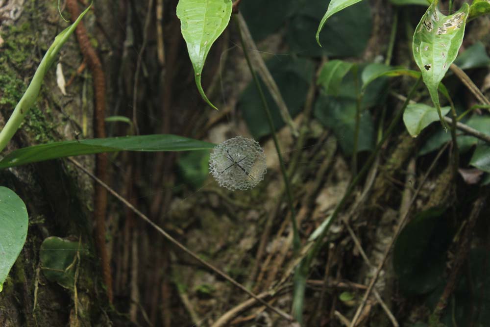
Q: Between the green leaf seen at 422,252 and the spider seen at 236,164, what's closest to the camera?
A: spider
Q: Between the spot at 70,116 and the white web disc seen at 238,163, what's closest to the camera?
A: white web disc seen at 238,163
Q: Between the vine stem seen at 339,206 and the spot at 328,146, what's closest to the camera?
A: vine stem seen at 339,206
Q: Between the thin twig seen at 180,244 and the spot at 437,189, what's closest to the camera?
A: thin twig seen at 180,244
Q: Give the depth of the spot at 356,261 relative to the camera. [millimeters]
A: 539
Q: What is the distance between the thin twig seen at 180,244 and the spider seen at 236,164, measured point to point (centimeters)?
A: 7.6
